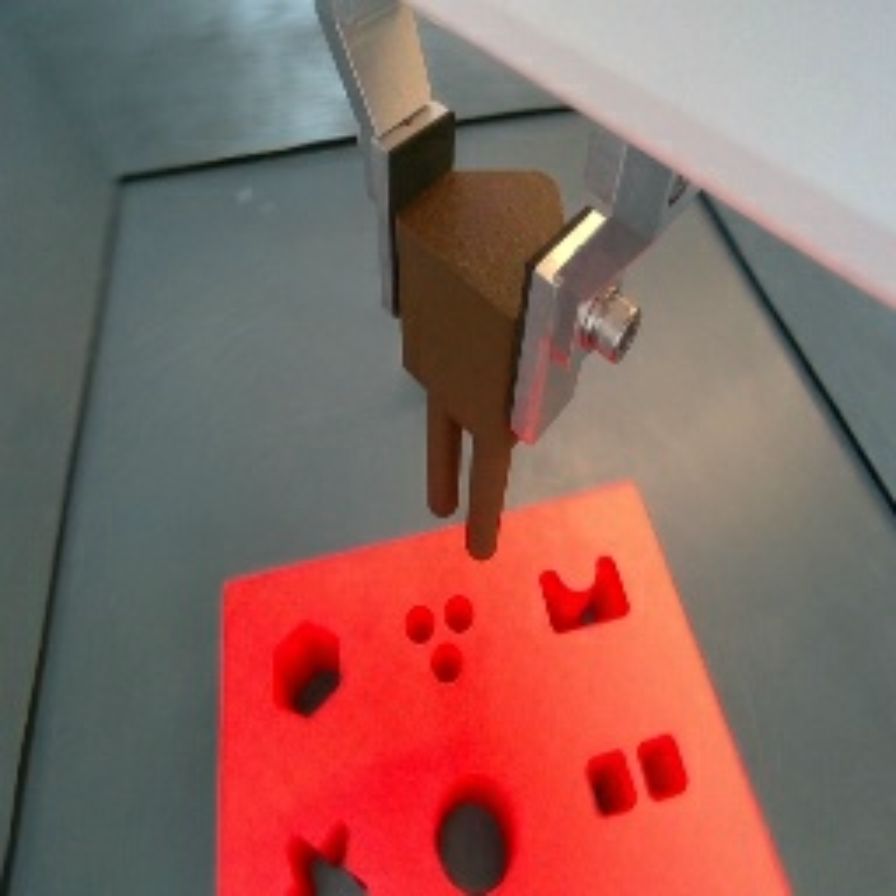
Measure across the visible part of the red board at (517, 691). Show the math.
Real size ≈ 23.1 cm
Edge pixels: (225, 691), (712, 691)
Apparent size = 712 - 225 = 487 px
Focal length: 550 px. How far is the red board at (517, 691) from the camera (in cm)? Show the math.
Distance = focal length * real size / apparent size = 550 * 23.1 / 487 = 26.1 cm
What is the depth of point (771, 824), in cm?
27.6
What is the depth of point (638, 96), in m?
0.068
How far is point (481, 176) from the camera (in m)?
0.142
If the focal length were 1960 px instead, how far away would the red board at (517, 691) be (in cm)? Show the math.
Distance = focal length * real size / apparent size = 1960 * 23.1 / 487 = 93.0 cm
